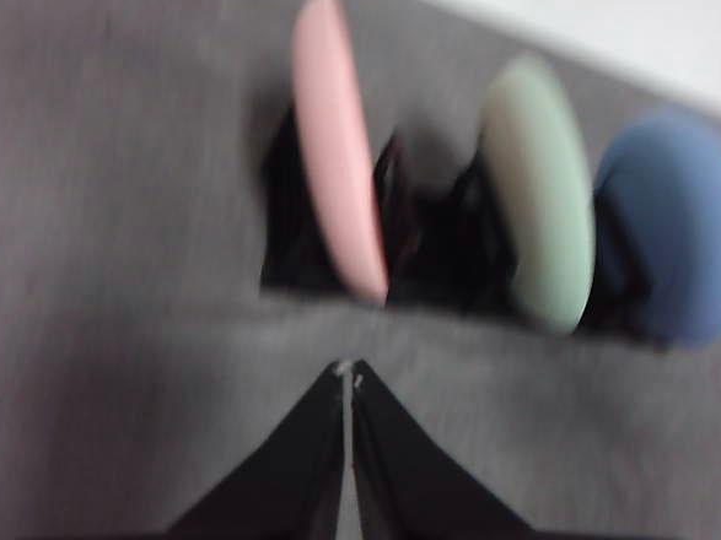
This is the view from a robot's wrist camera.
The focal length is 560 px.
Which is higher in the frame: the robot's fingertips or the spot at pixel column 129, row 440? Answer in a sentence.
In the frame, the robot's fingertips appear higher than the spot at pixel column 129, row 440.

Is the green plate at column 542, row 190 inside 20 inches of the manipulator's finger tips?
Yes

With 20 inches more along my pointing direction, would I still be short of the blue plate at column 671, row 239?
No

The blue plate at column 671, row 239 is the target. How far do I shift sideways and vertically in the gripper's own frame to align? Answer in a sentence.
You'd move 9.3 inches right and 2.7 inches down.

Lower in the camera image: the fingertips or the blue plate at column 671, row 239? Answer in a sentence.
The fingertips are lower in the camera image.

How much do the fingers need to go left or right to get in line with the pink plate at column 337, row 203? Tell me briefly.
Roughly 0.3 inches left.

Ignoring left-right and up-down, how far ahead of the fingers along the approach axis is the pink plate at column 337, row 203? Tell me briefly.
6.7 inches.

